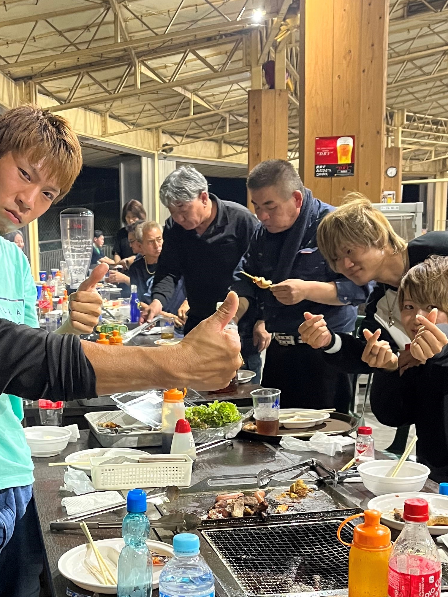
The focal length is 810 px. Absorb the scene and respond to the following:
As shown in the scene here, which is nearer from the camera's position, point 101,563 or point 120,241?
point 101,563

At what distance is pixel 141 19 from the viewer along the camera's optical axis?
419 inches

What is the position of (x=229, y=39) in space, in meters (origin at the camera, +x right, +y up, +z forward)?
(0.04, 3.80, 12.51)

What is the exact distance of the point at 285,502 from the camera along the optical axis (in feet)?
7.04

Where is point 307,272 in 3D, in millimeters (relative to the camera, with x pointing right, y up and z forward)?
(431, 128, 4349)

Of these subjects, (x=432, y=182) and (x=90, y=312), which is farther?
(x=432, y=182)

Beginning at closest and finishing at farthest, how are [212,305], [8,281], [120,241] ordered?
[8,281] < [212,305] < [120,241]

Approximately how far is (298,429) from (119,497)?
1.04 meters

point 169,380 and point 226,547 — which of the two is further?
point 226,547

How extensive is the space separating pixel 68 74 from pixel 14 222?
1064cm

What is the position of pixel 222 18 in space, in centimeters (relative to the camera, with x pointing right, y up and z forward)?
(-5, 383, 1166)

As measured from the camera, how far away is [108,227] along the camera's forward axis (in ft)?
62.0

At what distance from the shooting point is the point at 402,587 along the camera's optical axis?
1.36 meters

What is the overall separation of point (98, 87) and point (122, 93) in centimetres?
111

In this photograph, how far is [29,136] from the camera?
6.76 feet

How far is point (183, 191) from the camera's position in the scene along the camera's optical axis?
476 cm

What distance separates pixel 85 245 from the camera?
7.31 meters

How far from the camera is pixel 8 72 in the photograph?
11585mm

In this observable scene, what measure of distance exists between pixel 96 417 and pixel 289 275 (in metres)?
1.71

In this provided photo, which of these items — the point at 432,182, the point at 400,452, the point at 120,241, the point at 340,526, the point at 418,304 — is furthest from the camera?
the point at 432,182

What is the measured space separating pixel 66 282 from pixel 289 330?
4.44m

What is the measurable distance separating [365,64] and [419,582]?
513cm

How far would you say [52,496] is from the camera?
2216 millimetres
